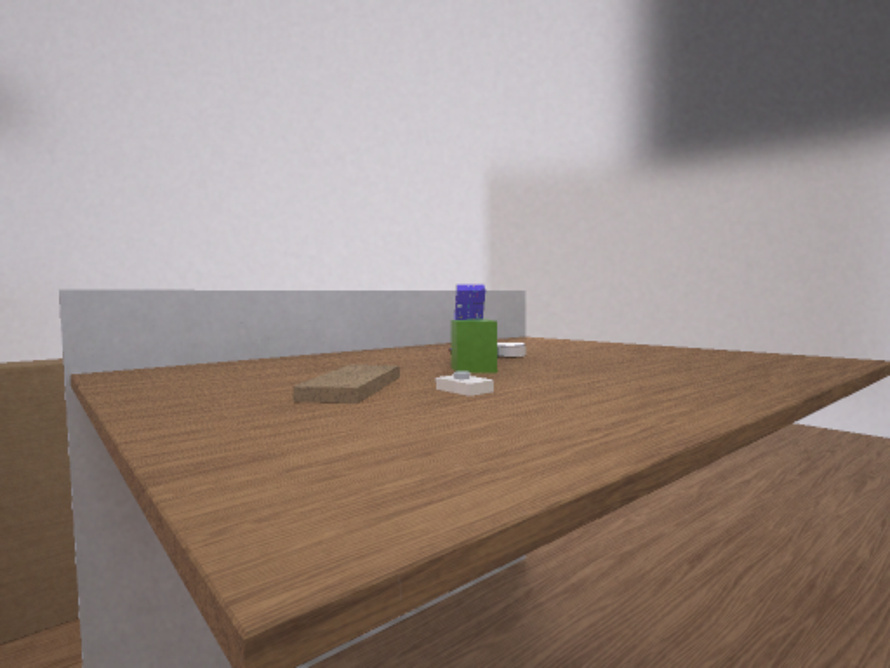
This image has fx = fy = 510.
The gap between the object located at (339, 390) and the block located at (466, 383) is 0.096 m.
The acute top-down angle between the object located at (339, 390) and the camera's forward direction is 9 degrees.
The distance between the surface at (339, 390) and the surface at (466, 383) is 0.205 m.
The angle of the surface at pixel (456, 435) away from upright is 90 degrees.
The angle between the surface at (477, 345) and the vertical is 0 degrees.
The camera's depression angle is 4 degrees.
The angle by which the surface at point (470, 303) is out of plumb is 30 degrees.
